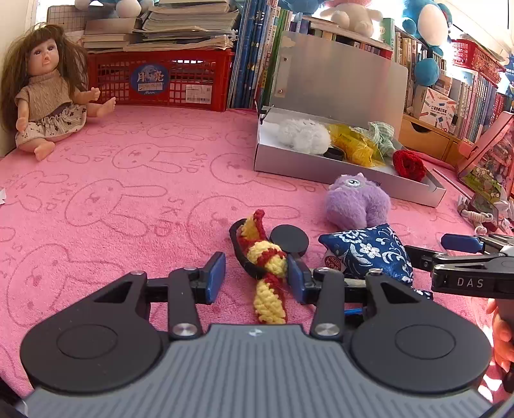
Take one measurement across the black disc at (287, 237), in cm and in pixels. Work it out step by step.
True size: about 3.3 cm
Edges: (272, 229), (307, 247)
Size in the image = sqrt((307 - 272)^2 + (247 - 229)^2) = 39 px
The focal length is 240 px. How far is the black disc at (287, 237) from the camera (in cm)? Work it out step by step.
Distance = focal length * true size / size in the image = 240 * 3.3 / 39 = 20.3 cm
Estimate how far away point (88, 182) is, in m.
0.223
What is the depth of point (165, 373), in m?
0.042
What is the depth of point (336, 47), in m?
0.433
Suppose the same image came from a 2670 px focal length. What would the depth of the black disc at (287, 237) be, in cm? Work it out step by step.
Distance = focal length * true size / size in the image = 2670 * 3.3 / 39 = 225.9 cm
